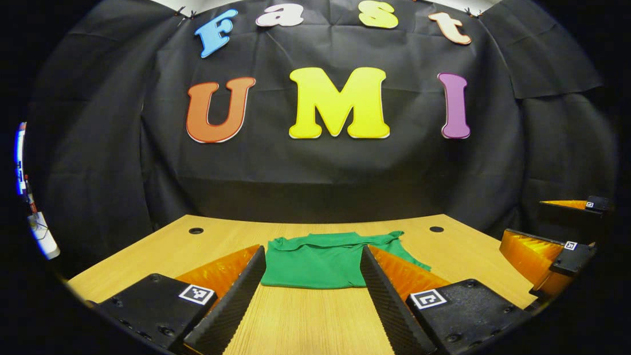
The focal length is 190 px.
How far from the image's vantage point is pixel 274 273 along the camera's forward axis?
33.6 centimetres

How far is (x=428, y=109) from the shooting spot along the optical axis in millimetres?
521

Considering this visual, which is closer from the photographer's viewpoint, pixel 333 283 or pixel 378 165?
pixel 333 283

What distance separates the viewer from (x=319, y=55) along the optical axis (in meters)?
0.53

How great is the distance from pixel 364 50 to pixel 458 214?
2.847 feet

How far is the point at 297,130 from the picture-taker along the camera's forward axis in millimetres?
572

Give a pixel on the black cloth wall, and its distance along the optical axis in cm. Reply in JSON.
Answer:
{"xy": [311, 166], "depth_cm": 58.5}

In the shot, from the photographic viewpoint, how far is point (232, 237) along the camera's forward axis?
1.601 ft

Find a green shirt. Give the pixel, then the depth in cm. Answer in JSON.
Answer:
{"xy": [327, 258], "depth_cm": 40.5}

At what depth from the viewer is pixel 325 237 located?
515 mm

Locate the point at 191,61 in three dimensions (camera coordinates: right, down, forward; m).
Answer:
(-0.545, -0.570, 0.509)

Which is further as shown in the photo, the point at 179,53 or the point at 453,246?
the point at 179,53

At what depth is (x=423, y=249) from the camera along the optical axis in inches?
15.93

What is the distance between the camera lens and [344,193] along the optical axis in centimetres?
60.1

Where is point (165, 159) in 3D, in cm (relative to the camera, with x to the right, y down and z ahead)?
(-59.4, -7.1, 54.7)

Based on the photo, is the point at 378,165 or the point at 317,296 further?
the point at 378,165

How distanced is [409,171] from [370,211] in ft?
0.69

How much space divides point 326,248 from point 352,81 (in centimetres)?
60.2

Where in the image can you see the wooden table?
(311,326)

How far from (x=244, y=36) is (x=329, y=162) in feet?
2.34
